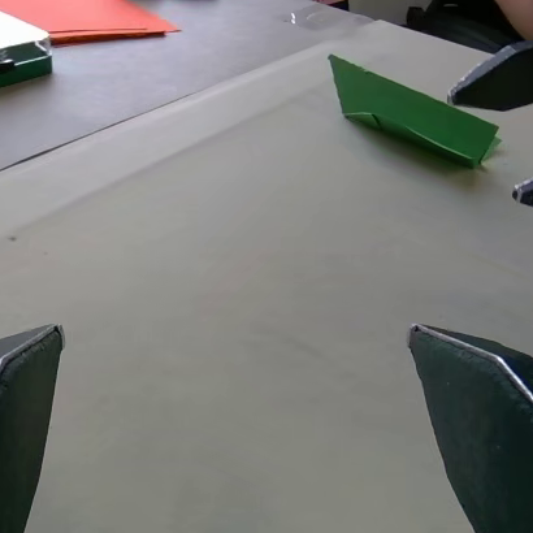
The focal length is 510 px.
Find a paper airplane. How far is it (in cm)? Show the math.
Pixel: (411, 108)
Endpoints: (334, 84), (492, 152)
Size in the image = sqrt((492 - 334)^2 + (152 - 84)^2) = 172 px
True size ≈ 12.3 cm
Depth = focal length * true size / size in the image = 510 * 12.3 / 172 = 36.5 cm
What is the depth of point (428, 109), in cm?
35.2
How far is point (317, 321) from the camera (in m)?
0.24
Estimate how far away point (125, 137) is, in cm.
33.9
